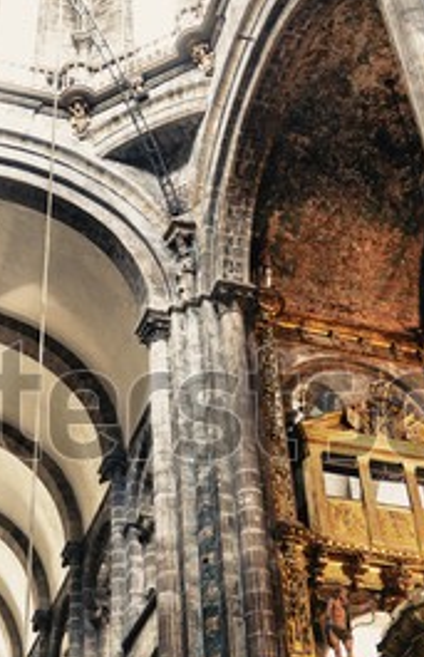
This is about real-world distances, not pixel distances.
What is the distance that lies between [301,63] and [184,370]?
3.87 meters

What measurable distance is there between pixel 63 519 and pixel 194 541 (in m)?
7.56

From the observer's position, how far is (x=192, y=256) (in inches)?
539

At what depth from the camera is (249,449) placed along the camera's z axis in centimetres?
1132

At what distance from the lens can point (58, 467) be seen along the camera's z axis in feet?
61.2

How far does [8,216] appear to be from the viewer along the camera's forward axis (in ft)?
50.8

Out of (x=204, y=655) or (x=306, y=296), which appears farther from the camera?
(x=306, y=296)

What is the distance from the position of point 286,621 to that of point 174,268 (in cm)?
502

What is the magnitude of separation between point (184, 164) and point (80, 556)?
696cm

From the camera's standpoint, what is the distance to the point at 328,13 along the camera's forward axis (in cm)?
1239

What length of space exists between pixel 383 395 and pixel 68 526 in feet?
22.6

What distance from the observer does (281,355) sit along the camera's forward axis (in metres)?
13.2

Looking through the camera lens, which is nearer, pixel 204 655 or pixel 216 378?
pixel 204 655

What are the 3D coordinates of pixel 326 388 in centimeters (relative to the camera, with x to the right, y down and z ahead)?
(143, 76, 1341)

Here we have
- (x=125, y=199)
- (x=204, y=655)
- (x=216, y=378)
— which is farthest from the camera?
(x=125, y=199)

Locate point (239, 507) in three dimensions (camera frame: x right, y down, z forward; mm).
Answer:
(288, 1880, 11009)

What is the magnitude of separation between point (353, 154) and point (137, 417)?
4939 millimetres

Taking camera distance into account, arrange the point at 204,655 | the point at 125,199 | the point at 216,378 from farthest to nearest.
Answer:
the point at 125,199, the point at 216,378, the point at 204,655

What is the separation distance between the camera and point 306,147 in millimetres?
13501

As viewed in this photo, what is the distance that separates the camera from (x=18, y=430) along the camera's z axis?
1899 cm

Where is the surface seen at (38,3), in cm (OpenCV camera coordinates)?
(-279, -516, 1716)

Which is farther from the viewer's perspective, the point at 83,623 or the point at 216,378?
the point at 83,623

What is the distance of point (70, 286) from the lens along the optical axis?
16191 millimetres
